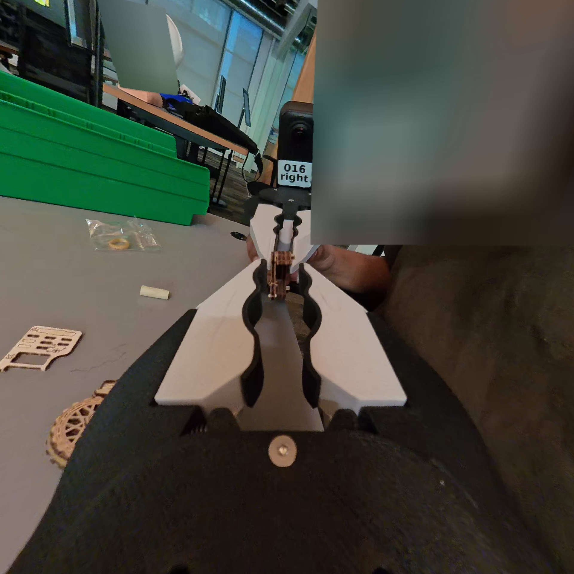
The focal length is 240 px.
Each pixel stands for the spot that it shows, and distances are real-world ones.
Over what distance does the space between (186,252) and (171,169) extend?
0.12m

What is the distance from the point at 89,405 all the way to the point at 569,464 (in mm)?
243

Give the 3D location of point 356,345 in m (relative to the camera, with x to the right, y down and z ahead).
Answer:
(0.023, 0.019, 0.080)

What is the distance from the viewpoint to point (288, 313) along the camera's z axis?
32.2 centimetres

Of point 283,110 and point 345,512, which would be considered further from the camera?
point 283,110

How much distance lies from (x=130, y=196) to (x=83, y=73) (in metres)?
3.07

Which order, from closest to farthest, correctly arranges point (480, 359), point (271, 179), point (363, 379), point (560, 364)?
point (363, 379) → point (560, 364) → point (480, 359) → point (271, 179)

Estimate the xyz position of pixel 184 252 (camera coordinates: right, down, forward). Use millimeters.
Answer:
(-144, -49, 338)

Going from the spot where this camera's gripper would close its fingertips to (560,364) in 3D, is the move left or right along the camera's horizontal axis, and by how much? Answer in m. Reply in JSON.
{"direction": "right", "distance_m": 0.153}

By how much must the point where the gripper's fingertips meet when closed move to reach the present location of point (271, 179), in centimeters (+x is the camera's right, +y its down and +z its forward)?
(-15.9, -108.0, 229.3)

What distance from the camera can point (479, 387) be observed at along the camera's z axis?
0.16 m

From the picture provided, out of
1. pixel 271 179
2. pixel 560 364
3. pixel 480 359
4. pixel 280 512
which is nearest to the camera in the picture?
pixel 280 512

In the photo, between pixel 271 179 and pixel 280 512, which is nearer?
pixel 280 512

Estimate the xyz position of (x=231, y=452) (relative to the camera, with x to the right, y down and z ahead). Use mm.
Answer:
(-12, 34, 50)

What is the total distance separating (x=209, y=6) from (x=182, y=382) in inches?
294.97

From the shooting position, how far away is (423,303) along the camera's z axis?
0.789 feet

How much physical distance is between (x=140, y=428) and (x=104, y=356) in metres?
0.15

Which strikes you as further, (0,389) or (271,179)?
(271,179)

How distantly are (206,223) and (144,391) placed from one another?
433mm

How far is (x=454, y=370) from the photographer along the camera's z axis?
0.18 m

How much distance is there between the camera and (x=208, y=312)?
0.09m

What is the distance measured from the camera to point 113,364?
0.17m

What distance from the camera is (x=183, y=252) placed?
0.34 metres

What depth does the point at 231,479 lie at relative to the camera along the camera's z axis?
46 mm

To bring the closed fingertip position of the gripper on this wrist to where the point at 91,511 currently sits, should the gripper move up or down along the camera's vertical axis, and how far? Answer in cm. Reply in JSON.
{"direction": "down", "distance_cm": 5.4}

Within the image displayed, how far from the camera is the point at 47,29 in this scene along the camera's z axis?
1909 mm

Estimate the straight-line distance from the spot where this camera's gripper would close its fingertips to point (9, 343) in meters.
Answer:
0.19
